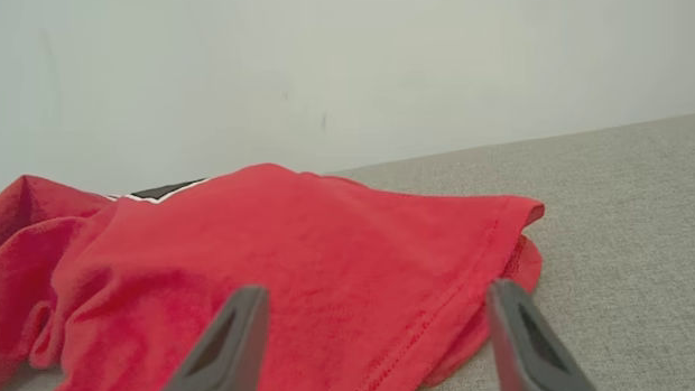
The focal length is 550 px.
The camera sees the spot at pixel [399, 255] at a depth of 23 centimeters.
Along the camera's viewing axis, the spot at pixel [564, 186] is 33 centimeters out.
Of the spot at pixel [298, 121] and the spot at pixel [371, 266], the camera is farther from the spot at pixel [298, 121].
